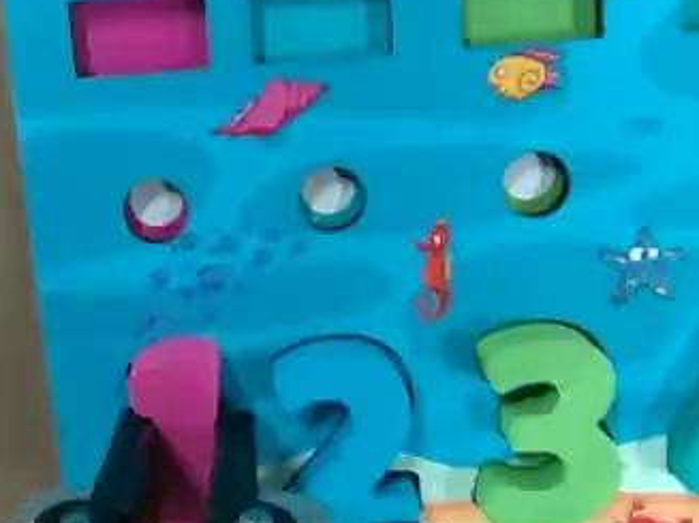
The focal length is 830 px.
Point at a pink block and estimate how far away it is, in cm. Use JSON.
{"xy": [125, 35], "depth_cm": 16.4}
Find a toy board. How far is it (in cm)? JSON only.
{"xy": [518, 180], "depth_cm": 16.5}
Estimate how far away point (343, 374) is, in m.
0.166
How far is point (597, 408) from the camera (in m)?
0.162
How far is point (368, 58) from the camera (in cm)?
16.1
